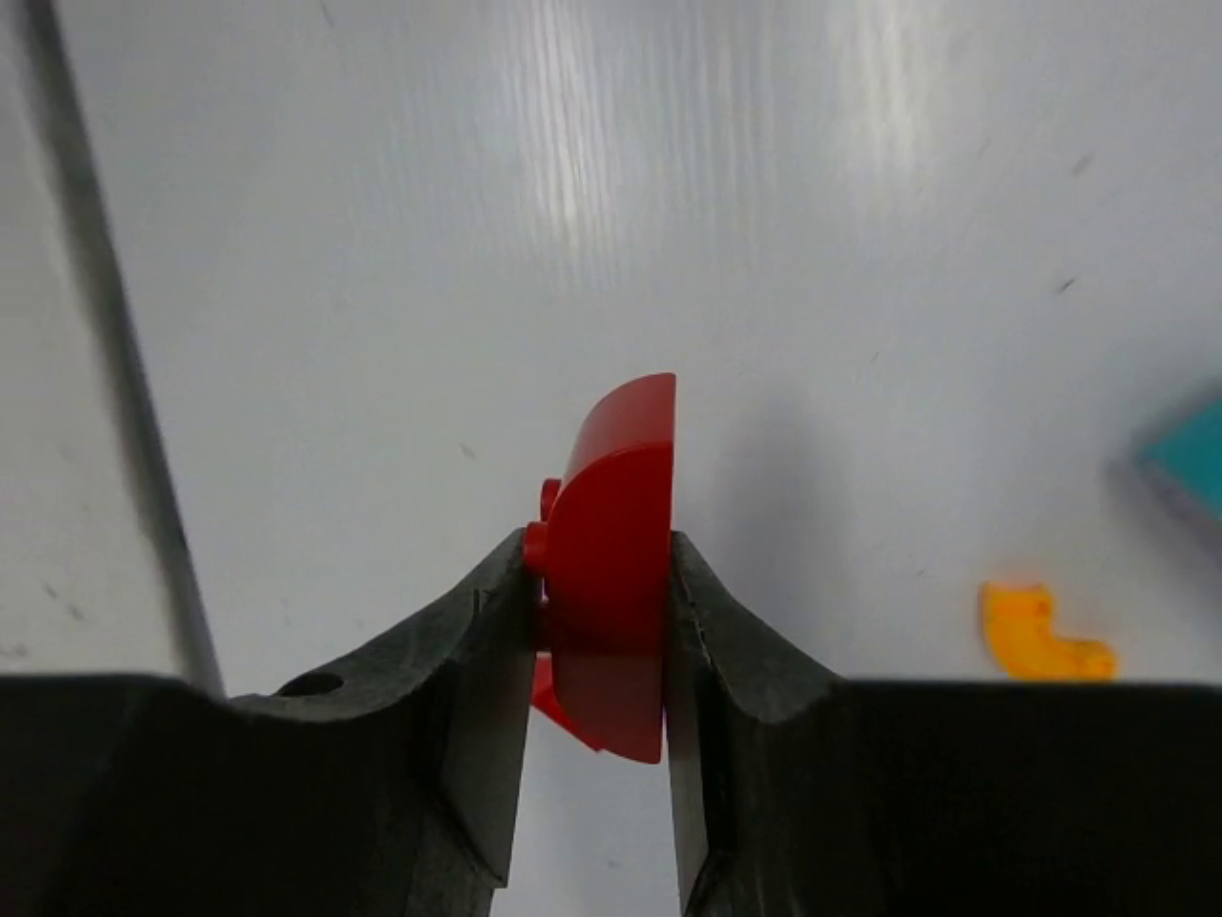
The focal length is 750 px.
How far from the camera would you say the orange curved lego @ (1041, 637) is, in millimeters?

Approximately 189 mm.

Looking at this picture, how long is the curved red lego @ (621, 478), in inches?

Looks like 2.4 in.

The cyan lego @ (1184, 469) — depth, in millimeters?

171 mm.

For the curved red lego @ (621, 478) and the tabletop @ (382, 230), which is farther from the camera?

The tabletop, I'd say.

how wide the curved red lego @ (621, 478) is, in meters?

Something like 0.024 m.

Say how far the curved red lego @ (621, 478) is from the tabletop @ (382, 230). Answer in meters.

0.129 m or so.

